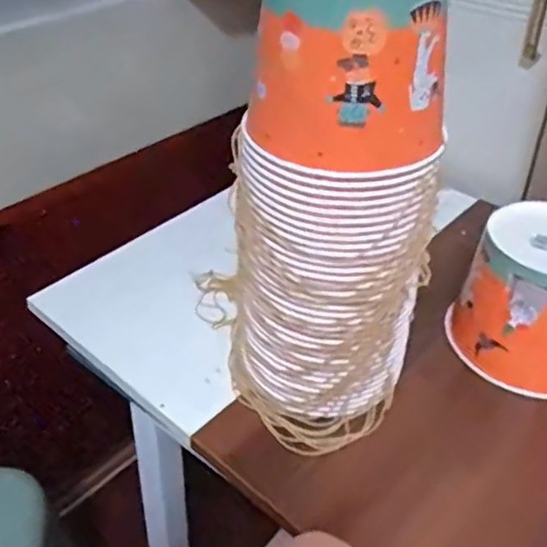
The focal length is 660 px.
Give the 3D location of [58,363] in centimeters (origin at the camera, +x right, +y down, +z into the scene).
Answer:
(-35.8, 15.0, 108.9)

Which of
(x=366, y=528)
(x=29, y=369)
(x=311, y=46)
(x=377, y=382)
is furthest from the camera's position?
(x=29, y=369)

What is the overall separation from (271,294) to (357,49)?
0.230 metres

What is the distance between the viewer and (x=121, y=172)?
1093 millimetres

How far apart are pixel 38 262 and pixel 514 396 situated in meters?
0.684

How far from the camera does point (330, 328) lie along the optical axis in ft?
1.918

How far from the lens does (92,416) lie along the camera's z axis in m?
1.153

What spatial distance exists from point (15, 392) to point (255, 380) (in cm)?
57.7

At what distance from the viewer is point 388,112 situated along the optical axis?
0.478 m

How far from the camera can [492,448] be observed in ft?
2.097

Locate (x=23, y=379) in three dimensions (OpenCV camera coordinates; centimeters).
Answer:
(-40.8, 17.3, 106.5)

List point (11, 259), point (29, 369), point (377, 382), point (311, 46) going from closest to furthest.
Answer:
1. point (311, 46)
2. point (377, 382)
3. point (11, 259)
4. point (29, 369)

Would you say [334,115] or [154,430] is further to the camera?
[154,430]

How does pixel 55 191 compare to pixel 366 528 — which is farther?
pixel 55 191

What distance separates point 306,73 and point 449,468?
374mm

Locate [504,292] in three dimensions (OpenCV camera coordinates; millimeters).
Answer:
(221, 16, 663)

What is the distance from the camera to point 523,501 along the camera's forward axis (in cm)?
59.6

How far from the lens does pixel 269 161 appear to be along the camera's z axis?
0.518 metres

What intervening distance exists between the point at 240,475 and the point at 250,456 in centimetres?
2.0

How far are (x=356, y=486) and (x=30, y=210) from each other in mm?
667

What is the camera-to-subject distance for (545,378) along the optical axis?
27.02 inches

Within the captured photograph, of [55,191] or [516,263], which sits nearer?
[516,263]

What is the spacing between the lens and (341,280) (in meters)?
0.561
